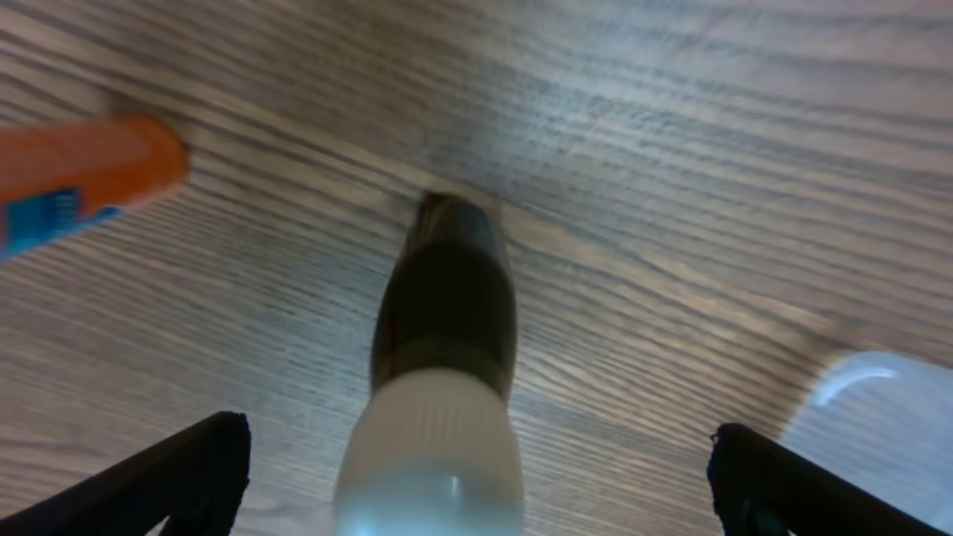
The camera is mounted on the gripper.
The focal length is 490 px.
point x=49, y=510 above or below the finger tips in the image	Below.
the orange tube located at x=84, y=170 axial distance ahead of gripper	0.04 m.
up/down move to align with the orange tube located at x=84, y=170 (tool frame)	Up: 0.04 m.
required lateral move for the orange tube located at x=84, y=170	Left.
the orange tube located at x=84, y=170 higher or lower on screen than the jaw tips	Higher.
